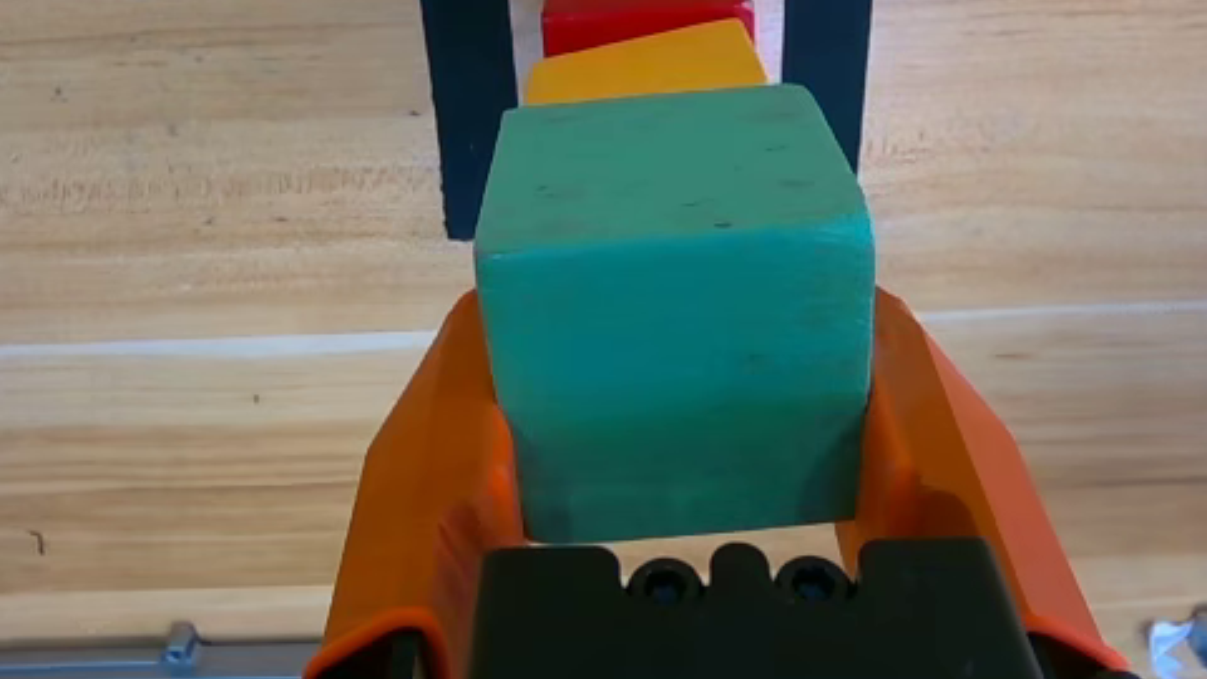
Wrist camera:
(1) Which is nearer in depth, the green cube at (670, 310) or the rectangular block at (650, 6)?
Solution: Closer: the green cube
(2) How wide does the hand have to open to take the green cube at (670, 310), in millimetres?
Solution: Around 42 millimetres across.
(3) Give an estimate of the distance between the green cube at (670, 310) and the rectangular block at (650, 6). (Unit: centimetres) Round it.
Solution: Close to 10 centimetres.
